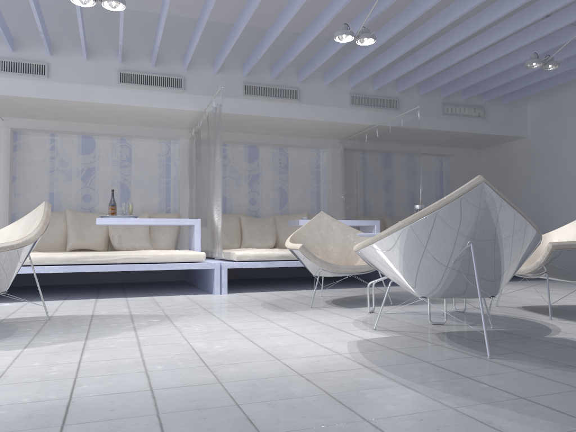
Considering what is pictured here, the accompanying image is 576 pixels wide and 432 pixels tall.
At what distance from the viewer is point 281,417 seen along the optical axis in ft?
4.49

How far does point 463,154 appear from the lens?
8.15 m

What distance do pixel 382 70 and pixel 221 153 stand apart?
2.86 metres

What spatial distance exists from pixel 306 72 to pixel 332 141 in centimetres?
166

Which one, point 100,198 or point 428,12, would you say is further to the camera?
point 100,198

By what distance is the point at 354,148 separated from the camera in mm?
6941

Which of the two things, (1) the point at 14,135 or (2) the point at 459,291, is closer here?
(2) the point at 459,291

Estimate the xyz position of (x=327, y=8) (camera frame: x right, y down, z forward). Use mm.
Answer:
(350, -1862, 4470)

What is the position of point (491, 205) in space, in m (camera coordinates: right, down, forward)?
(0.87, -0.05, 2.13)

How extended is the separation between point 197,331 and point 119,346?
49cm

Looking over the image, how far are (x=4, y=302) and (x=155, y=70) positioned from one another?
113 inches

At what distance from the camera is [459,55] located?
5425mm

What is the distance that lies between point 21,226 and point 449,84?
18.1 feet

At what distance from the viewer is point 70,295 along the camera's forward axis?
15.6ft

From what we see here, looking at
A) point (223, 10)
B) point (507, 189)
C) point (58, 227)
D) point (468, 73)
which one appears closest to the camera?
point (223, 10)

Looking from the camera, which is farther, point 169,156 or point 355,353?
point 169,156

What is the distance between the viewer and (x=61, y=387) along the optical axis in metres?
1.67

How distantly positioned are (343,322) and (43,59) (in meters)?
4.29

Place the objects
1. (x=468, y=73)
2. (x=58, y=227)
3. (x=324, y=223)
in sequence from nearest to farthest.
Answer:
(x=324, y=223), (x=58, y=227), (x=468, y=73)

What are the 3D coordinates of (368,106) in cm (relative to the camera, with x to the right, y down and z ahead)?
(103, -142, 643)

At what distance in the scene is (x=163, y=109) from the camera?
5.64 meters

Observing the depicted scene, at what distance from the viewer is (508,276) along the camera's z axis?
92.6 inches

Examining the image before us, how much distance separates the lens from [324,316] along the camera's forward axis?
3238 mm
